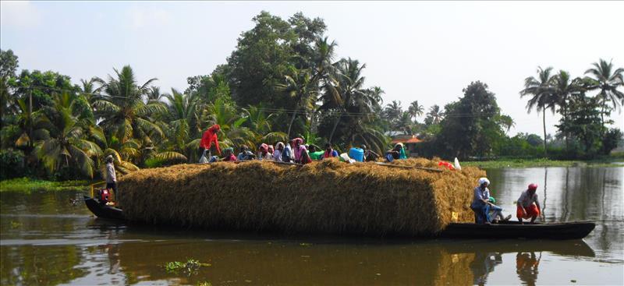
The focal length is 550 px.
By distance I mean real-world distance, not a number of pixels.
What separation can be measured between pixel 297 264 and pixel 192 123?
21.7 metres

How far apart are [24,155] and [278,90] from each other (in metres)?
17.8

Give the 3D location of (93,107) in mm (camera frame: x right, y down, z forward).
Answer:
(-14083, -2310, 35688)

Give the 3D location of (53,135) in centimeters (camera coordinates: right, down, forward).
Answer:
(-1428, -43, 3061)

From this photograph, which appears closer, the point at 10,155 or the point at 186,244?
the point at 186,244

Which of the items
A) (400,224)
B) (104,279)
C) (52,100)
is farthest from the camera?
(52,100)

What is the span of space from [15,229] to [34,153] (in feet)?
52.4

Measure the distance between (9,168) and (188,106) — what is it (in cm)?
1118

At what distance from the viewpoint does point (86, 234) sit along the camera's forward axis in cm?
1456

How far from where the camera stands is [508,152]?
6775 cm

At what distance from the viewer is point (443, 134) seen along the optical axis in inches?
2562

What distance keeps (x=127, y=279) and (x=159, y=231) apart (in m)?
5.46

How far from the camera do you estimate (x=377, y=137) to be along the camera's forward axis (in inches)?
1911

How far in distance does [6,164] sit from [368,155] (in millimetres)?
24365

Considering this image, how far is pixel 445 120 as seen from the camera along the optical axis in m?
66.3

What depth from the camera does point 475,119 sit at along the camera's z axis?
6250cm

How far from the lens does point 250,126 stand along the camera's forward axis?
118 ft

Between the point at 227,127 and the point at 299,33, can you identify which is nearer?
the point at 227,127

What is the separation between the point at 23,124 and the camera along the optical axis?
32.0 metres

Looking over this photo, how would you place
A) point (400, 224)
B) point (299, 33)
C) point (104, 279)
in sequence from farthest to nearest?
point (299, 33)
point (400, 224)
point (104, 279)

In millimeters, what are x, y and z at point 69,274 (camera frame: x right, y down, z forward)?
(-4450, 2422, 10188)

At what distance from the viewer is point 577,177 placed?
37.8 meters

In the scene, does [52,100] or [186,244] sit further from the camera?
[52,100]
